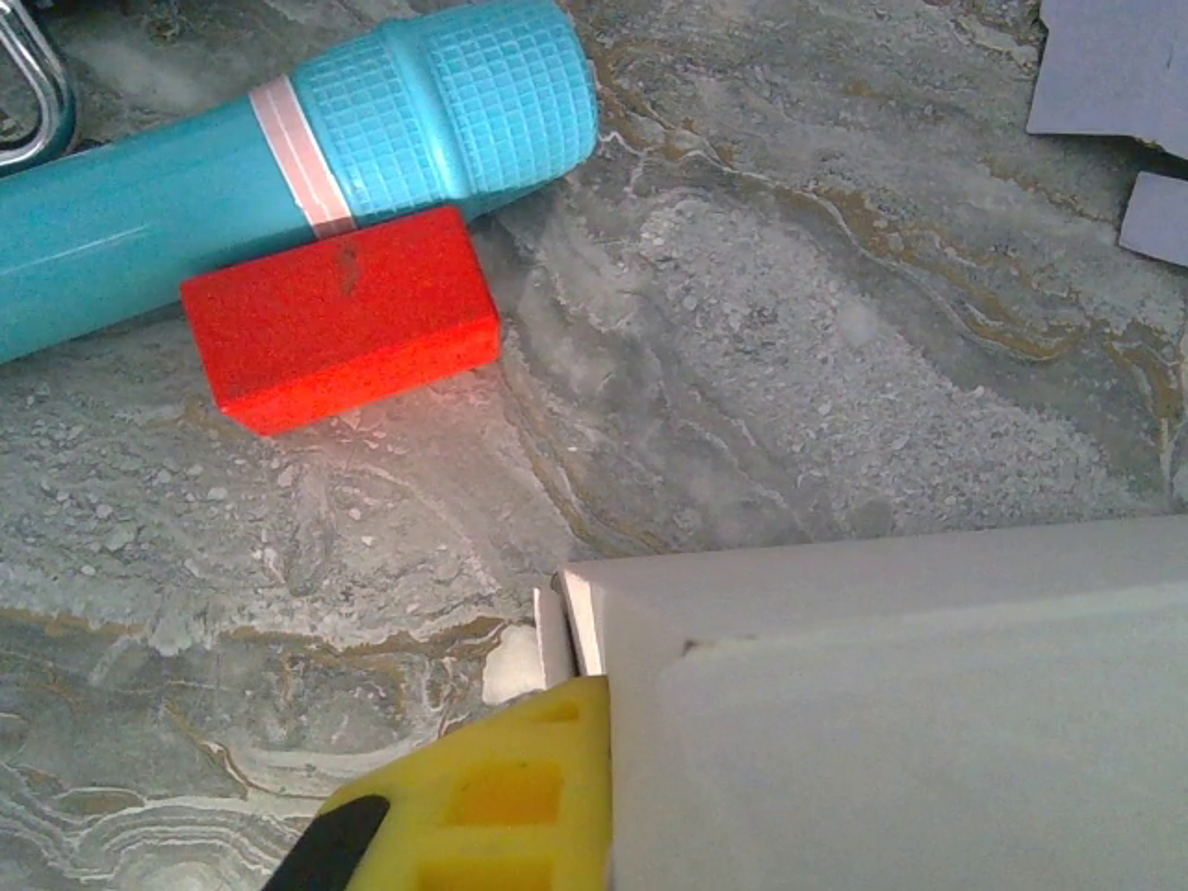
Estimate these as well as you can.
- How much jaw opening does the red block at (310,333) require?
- Approximately 3.6 cm
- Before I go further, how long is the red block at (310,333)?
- Approximately 5.9 cm
